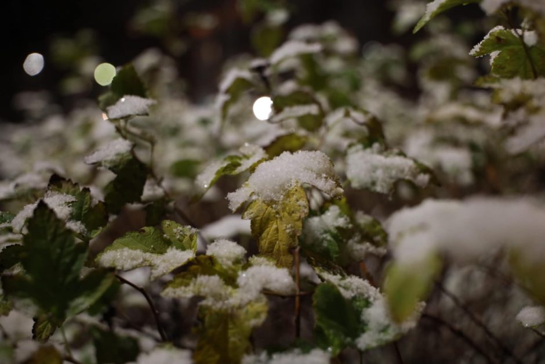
> How far into the scene is the yellowing leaf at 278,224, counting from the camera? Tell me briefly.
Maybe 27.9 cm.
> Depth of the stem at 298,294 from the viewer? Answer in a sentence.
The camera is 27.7 cm from the stem at 298,294.
> What's the range from the camera to the green leaf at 152,249? Tell me briefly.
28.8 cm or so.
> Can you tell me which is farther away, pixel 356,308 or pixel 94,220? Answer in a sentence.
The farther one is pixel 94,220.
> Distance between pixel 356,308 and the stem at 298,294 please
Tell me briefly.
Approximately 3.2 cm.
